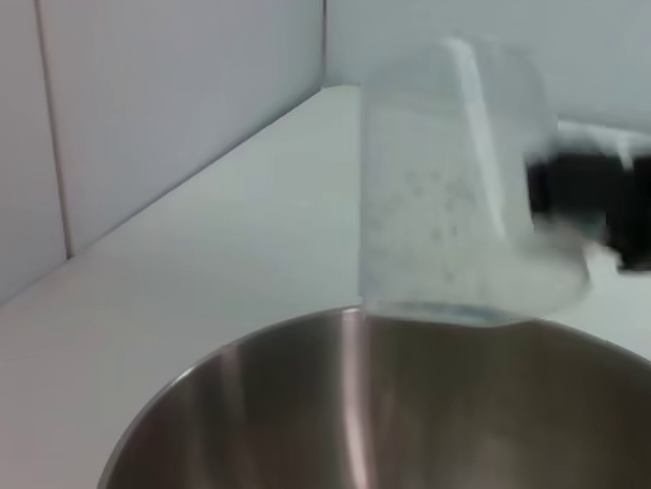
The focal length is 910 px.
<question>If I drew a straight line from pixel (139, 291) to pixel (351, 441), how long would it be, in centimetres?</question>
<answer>21.6 centimetres</answer>
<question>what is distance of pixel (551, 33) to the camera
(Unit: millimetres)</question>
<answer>797 millimetres</answer>
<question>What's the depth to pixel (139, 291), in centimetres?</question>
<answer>55.7 centimetres</answer>
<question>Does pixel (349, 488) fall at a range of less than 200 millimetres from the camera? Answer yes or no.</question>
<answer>no</answer>
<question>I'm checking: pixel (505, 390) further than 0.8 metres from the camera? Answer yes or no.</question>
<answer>no</answer>
